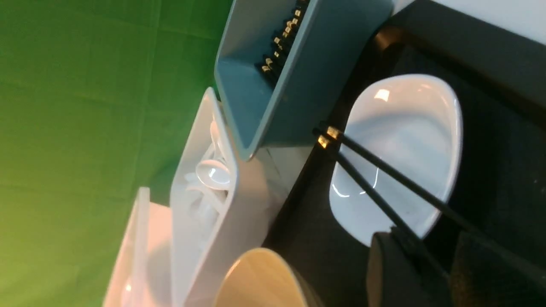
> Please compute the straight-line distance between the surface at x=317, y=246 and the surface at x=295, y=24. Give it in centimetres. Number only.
32.6
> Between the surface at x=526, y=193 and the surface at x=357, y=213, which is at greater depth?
surface at x=357, y=213
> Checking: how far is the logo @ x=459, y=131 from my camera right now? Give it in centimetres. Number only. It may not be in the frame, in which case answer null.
null
